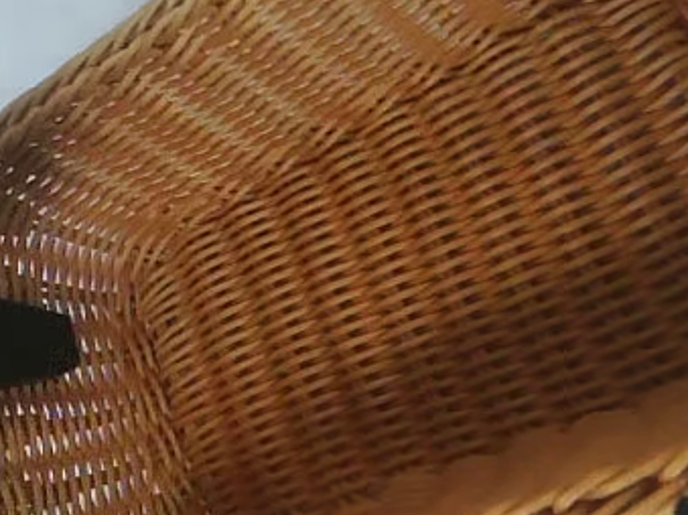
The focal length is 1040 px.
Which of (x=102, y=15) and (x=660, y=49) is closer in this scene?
(x=660, y=49)

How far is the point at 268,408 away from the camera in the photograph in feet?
1.156

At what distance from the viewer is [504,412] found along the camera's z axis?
31.1cm

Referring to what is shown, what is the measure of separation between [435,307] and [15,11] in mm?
241

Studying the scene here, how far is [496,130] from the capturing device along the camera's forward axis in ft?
1.063

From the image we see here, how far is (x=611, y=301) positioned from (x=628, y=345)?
13 mm

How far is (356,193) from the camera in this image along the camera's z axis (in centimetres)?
34.6

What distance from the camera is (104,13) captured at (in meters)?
0.421

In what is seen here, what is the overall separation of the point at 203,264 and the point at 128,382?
0.161ft

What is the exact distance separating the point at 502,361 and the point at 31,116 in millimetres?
160

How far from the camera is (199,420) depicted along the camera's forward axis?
36.5 centimetres

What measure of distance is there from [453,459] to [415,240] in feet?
0.227

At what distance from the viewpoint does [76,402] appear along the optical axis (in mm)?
342

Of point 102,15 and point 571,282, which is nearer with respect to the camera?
point 571,282

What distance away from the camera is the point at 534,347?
0.308 m

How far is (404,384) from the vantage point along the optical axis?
0.329 m

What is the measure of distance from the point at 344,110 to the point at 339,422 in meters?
0.102

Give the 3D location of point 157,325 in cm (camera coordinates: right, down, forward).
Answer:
(-6.7, 2.5, 37.7)

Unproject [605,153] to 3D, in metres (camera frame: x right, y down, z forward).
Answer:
(0.075, -0.030, 0.305)

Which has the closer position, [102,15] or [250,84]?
[250,84]

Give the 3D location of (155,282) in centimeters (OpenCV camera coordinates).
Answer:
(-6.8, 0.9, 38.0)
